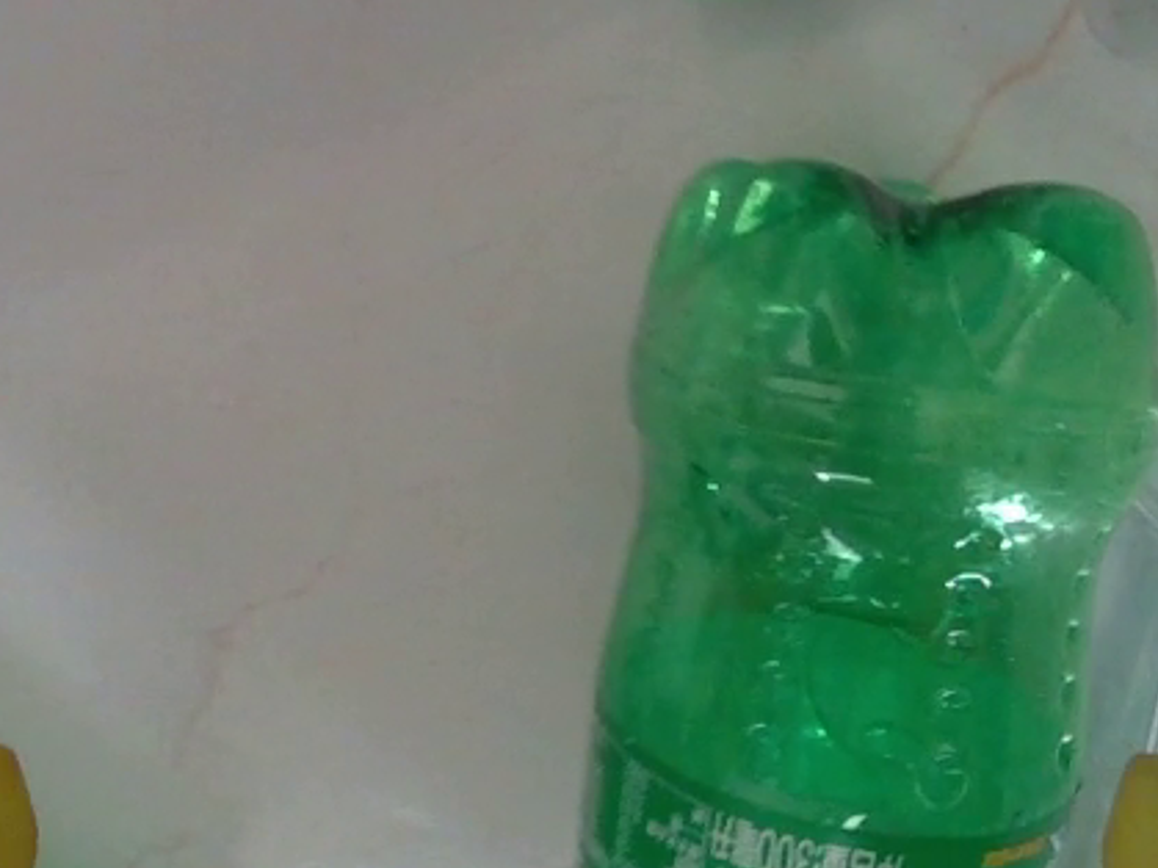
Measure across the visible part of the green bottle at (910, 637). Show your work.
Actual span ≈ 5.5 cm
Endpoints: (617, 605), (1087, 657)
Span in pixels = √((1087 - 617)² + (657 - 605)²) = 473 px
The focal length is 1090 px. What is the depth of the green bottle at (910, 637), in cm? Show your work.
Distance = focal length · actual span / span in pixels = 1090 · 5.5 / 473 = 12.7 cm
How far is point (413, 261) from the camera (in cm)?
17.8
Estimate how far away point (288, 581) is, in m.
0.194
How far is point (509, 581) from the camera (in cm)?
18.4
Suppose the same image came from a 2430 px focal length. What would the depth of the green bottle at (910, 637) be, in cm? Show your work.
Distance = focal length · actual span / span in pixels = 2430 · 5.5 / 473 = 28.3 cm
